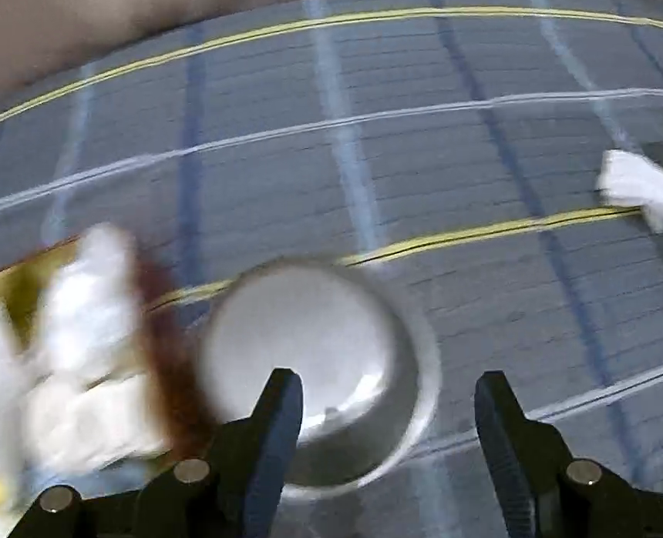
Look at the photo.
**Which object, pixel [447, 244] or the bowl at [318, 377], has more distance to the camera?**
Pixel [447, 244].

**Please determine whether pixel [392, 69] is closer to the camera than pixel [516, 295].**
Nope.

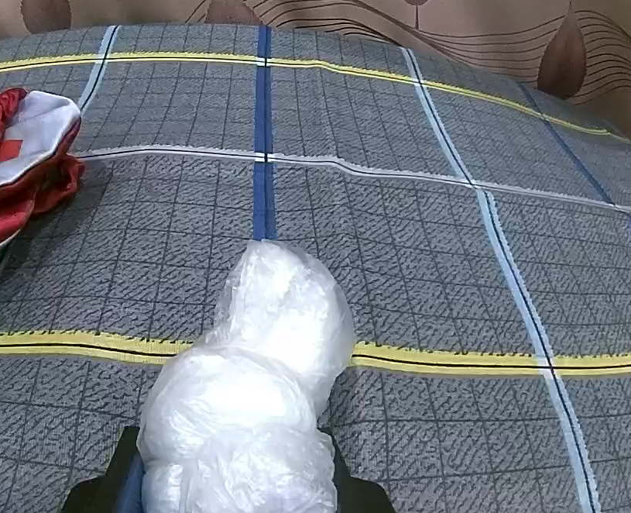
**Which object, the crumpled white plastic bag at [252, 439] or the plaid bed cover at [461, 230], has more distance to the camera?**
The plaid bed cover.

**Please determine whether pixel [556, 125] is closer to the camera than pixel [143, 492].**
Nope.

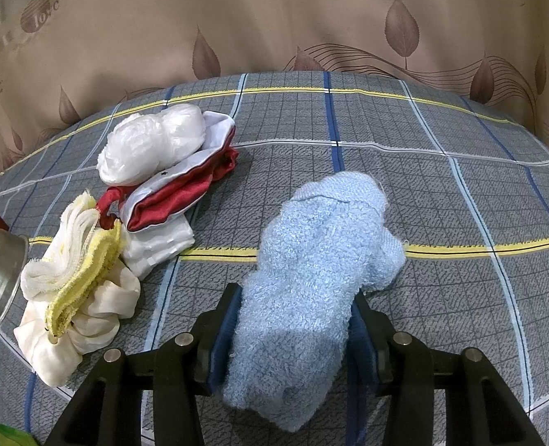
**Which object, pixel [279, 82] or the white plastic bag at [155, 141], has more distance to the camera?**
Pixel [279, 82].

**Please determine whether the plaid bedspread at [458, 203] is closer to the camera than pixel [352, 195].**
Nope.

